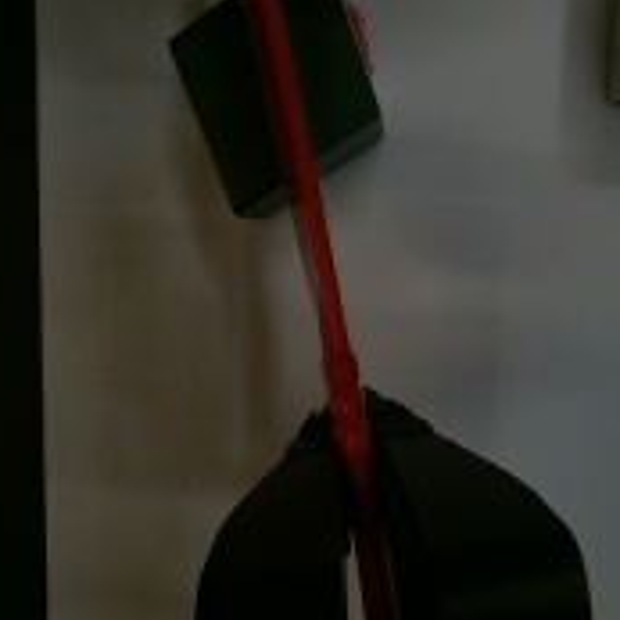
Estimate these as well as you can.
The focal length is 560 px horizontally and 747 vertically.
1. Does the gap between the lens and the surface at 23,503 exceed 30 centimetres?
no
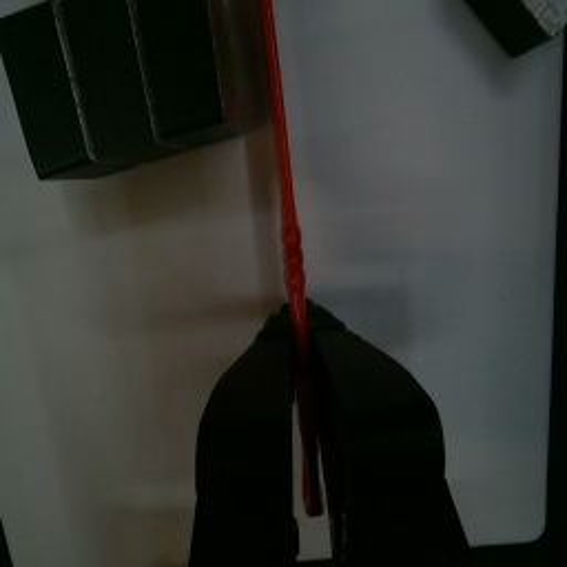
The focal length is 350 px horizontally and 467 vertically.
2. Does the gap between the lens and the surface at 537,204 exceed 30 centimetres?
no
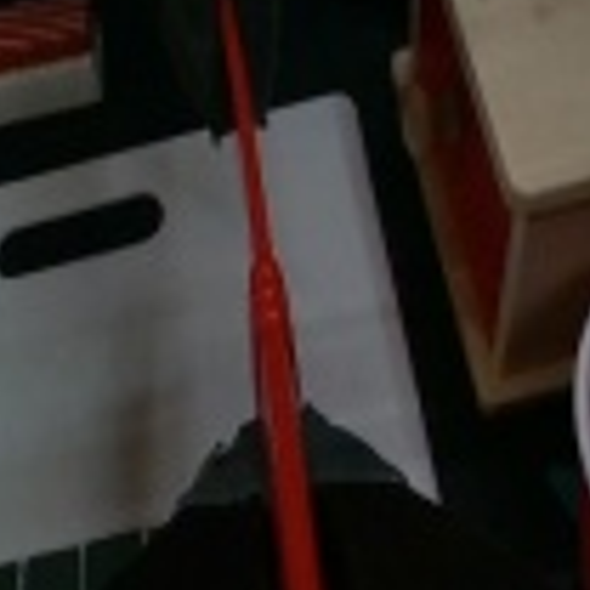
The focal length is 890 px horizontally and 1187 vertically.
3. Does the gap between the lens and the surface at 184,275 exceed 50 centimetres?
no
